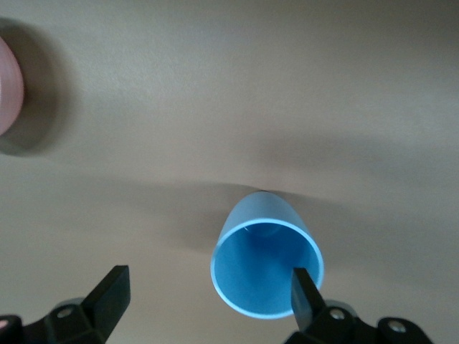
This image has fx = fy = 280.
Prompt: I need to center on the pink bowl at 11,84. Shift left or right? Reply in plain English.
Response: Horizontally, the pink bowl at 11,84 is offset from the gripper to the left.

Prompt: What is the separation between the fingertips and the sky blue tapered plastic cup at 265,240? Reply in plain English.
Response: The straight-line distance between the gripper tips and the sky blue tapered plastic cup at 265,240 is 5.5 inches.

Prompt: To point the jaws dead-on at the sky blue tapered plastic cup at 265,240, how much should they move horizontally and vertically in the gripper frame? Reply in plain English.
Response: To center the sky blue tapered plastic cup at 265,240 on the tool axis, the gripper moves 1.9 inches right and 1.0 inches down.

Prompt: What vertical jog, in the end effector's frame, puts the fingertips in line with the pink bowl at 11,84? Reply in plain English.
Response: For the arm to point straight at the pink bowl at 11,84, its up/down shift in gripper coordinates is 5.0 inches up.

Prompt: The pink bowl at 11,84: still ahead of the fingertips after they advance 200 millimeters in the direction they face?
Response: no

